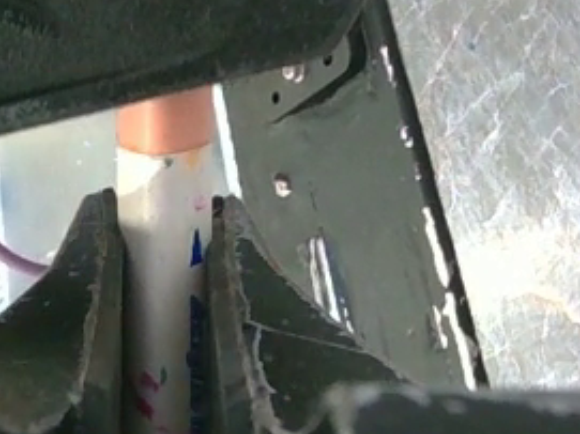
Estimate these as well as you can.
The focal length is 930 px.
the spot at pixel [471, 39] depth value:
34.1 cm
the spot at pixel [146, 67] depth estimate:
10.2 cm
sensor-to-spot at pixel [578, 33] distance:
30.5 cm
sensor-to-spot at pixel [375, 411] distance:
3.9 cm
proximity winner the spot at pixel [5, 184] vs the spot at pixel [215, 16]:
the spot at pixel [215, 16]
camera depth of the spot at pixel [193, 304]:
11.6 cm
estimated 3D distance, the spot at pixel [471, 39] to the spot at pixel [215, 16]:
25.5 cm
